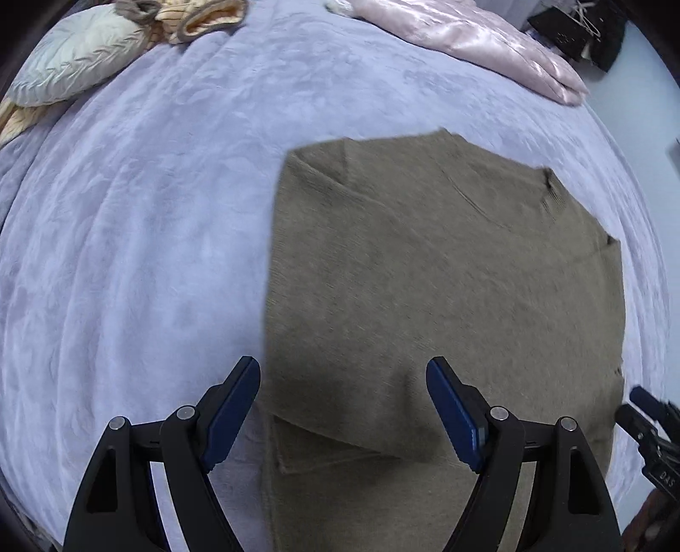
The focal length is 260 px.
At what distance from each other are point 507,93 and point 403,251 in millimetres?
369

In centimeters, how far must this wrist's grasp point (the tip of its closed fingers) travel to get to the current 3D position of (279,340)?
4.0

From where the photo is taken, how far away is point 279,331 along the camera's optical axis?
5.85 inches

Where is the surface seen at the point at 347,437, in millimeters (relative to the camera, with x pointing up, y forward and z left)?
(-90, 141, -3)

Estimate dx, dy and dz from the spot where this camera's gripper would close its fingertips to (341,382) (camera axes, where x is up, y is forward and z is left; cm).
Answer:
(-2.0, 1.8, 0.0)

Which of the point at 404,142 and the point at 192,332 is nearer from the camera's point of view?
the point at 192,332

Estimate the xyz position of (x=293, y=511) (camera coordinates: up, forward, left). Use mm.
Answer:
(-145, 124, 32)

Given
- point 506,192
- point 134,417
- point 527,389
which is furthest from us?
point 506,192

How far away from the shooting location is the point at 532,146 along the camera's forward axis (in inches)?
9.06

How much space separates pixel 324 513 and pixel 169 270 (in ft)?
0.641

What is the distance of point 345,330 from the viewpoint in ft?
0.509

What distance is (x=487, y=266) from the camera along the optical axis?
18.1cm

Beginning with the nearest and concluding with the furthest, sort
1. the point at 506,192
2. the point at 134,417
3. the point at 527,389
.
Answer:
the point at 134,417, the point at 527,389, the point at 506,192

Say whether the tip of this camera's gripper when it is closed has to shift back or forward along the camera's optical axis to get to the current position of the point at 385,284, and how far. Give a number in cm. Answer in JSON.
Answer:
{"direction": "forward", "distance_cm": 3.5}

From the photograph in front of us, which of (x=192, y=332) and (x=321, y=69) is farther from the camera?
(x=321, y=69)

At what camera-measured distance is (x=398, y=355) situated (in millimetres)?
157

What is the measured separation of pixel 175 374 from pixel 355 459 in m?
0.127

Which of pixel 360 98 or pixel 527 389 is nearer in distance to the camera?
pixel 527 389

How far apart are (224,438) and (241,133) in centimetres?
22.5

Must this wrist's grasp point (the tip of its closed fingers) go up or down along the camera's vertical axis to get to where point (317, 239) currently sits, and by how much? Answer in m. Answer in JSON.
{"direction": "up", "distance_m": 0.067}

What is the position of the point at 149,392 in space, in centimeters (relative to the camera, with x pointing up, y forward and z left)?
(-7.0, 13.2, 13.1)

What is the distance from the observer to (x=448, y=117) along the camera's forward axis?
219mm

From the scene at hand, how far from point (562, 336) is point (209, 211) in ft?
1.036

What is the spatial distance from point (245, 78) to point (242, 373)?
0.301 meters

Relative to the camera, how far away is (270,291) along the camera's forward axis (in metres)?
0.153

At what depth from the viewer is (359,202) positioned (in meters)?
0.176

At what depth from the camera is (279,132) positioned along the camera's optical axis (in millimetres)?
191
